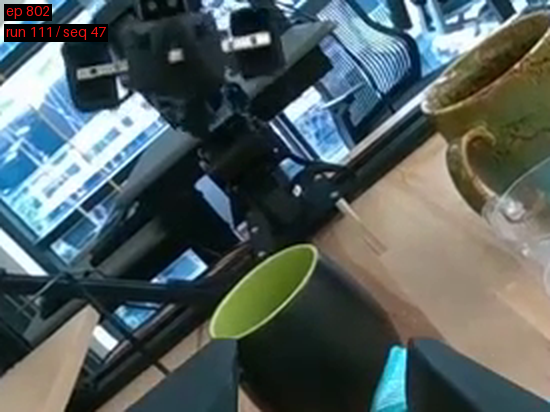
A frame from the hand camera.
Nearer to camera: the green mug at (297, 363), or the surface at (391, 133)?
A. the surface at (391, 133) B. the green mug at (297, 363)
B. the green mug at (297, 363)
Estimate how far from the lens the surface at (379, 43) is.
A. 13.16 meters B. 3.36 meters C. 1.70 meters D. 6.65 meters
B. 3.36 meters
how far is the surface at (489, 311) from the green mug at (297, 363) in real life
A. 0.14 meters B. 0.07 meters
A. 0.14 meters
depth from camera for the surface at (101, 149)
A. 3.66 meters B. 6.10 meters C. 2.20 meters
A. 3.66 meters
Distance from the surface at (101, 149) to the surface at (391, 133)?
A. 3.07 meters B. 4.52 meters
A. 3.07 meters
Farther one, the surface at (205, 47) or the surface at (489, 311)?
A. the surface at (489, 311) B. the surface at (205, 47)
B. the surface at (205, 47)
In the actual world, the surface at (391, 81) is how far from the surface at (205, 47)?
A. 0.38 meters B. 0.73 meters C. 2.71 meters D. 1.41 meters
C. 2.71 meters
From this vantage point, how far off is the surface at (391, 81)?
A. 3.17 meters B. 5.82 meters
A. 3.17 meters
